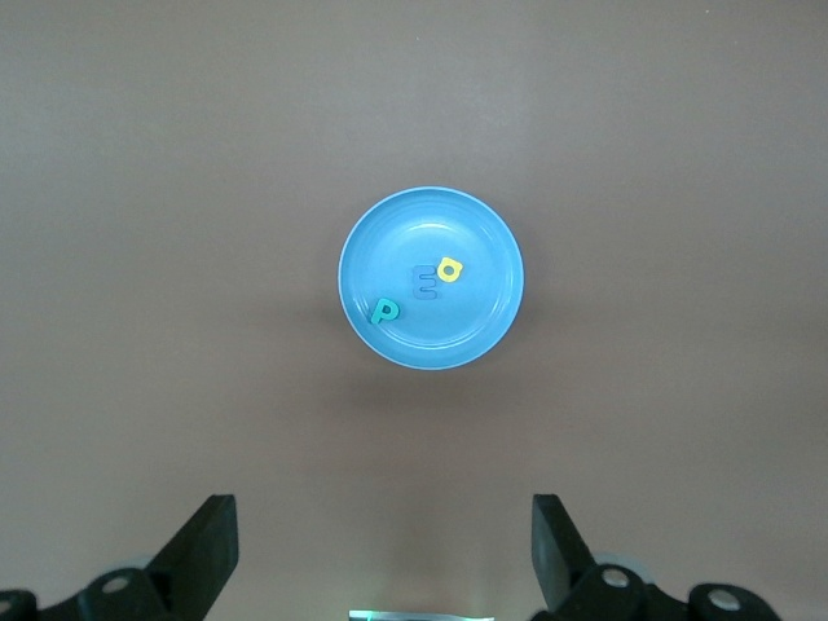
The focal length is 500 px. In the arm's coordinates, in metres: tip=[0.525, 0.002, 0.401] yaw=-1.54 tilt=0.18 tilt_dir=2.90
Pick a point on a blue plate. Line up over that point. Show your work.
Blue plate: at (430, 261)
Spot straight below the gripper: (426, 277)
Offset right in the image ≈ 0.005 m
Offset up in the image ≈ 0.017 m
Image right, in the arm's axes = (cos(yaw), sin(yaw)) = (cos(-1.54), sin(-1.54)) = (0.031, -1.000)
Image up, in the arm's axes = (-sin(yaw), cos(yaw)) = (1.000, 0.031)
Move = offset right × image right + offset up × image up = 0.005 × (0.031, -1.000) + 0.017 × (1.000, 0.031) = (0.017, -0.004) m
New position = tip + move = (0.525, 0.002) + (0.017, -0.004) = (0.542, -0.002) m
Length of the move = √(0.017² + (-0.004)²) = 0.017 m
Lined up before the move (within 0.02 m)? 0.017 < 0.02, so yes
